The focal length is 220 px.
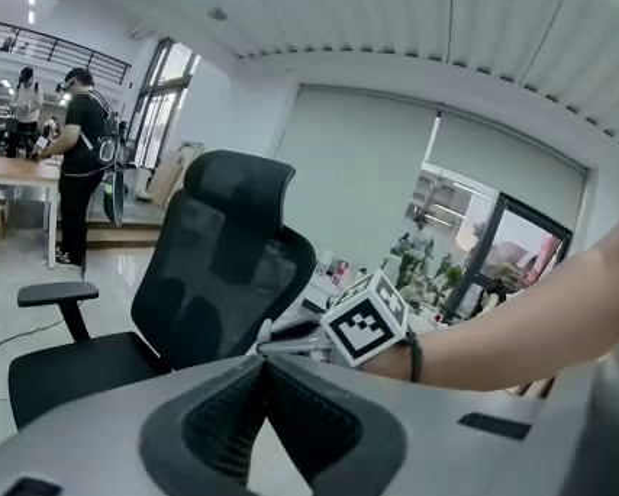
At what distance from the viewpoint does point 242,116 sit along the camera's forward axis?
276.3cm

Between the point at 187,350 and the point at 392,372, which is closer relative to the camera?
the point at 392,372

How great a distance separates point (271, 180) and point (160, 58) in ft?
24.370

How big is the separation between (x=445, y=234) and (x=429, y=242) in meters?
0.188

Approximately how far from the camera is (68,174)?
34.67 inches

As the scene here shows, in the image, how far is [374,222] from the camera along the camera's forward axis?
7.963 feet

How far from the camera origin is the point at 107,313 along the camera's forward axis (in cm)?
105.4

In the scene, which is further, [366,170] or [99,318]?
[366,170]

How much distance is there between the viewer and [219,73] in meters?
2.876

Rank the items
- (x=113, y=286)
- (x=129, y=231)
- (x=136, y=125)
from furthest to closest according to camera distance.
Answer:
(x=136, y=125)
(x=129, y=231)
(x=113, y=286)

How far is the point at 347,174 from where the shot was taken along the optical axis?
8.184 feet

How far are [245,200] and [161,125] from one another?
215.45 inches

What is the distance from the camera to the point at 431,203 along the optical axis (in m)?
2.238

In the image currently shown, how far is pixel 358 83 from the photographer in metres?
2.261

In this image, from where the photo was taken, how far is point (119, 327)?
1.029 m

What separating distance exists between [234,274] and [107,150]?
1.504 metres

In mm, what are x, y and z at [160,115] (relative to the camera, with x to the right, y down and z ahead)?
(-3412, -3270, 3981)

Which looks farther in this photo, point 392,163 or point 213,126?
point 213,126

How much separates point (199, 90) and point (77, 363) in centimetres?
434.7

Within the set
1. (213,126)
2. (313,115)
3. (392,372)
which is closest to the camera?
(392,372)

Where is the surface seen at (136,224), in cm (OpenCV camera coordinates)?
(-211.9, -31.2, 218.2)

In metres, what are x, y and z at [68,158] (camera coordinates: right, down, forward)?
(-1.558, -0.627, 0.854)

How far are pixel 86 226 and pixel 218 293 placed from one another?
5.479ft
